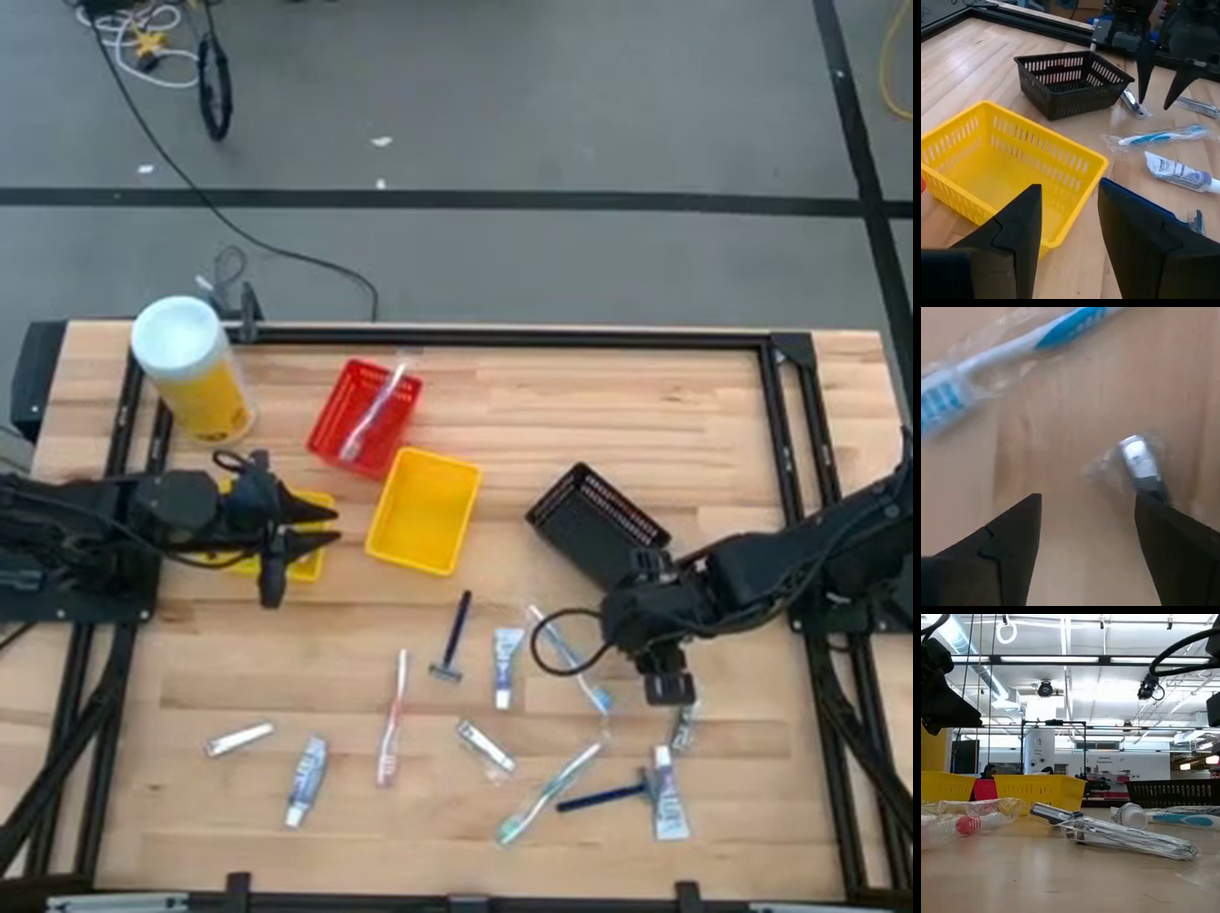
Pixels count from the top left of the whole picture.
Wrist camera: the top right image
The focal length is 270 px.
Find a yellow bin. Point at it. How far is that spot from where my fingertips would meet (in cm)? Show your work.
Where the fingertips would meet: pixel (1071, 199), depth ~ 11.0 cm
Yellow bin: pixel (1004, 167), depth ~ 30.2 cm
Forward = object depth - fingertip depth = 30.2 - 11.0 = 19.2 cm
Right of the fingertips ~ -5.8 cm
Down from the fingertips ~ -0.2 cm
Straight-line distance = sqrt(forward**2 + right**2 + down**2) = sqrt(19.2**2 + (-5.8)**2 + (-0.2)**2) = 20.1 cm
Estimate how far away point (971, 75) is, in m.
0.445
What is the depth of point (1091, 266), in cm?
23.5
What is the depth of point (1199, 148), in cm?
39.8
